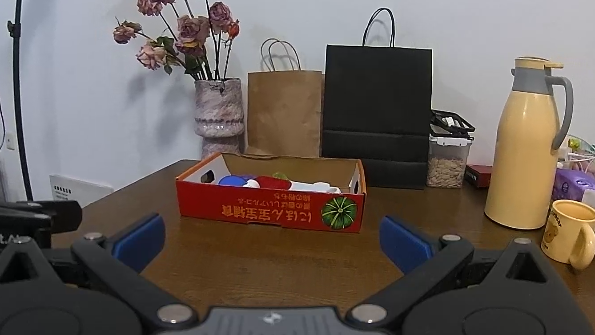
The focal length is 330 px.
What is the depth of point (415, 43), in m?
0.774
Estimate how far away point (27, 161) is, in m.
1.289
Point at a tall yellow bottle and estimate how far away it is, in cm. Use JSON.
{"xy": [530, 135], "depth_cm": 44.5}
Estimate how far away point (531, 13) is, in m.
0.655
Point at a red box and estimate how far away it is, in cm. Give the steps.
Location: (202, 199)
Opposite edges: (176, 188), (365, 196)
Size in pixels = √((365 − 176)² + (196 − 188)²) = 189 px
True size ≈ 32.3 cm
Depth = focal length × true size / size in pixels = 330 × 32.3 / 189 = 56.4 cm
